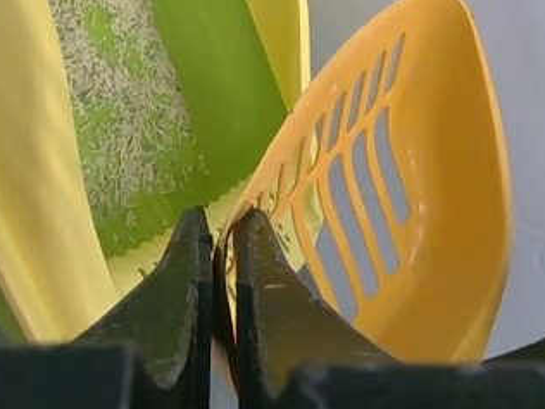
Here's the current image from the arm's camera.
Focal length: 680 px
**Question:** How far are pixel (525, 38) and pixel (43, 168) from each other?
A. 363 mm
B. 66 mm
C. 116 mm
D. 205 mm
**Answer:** A

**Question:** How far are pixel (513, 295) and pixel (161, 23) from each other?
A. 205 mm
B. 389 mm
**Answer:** B

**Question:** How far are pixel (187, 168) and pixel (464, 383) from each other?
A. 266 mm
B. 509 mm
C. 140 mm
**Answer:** B

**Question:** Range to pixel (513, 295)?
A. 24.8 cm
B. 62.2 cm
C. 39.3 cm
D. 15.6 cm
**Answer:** B

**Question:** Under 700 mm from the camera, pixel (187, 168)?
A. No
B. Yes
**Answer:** B

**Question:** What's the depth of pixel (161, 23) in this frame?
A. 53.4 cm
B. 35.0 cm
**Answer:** A

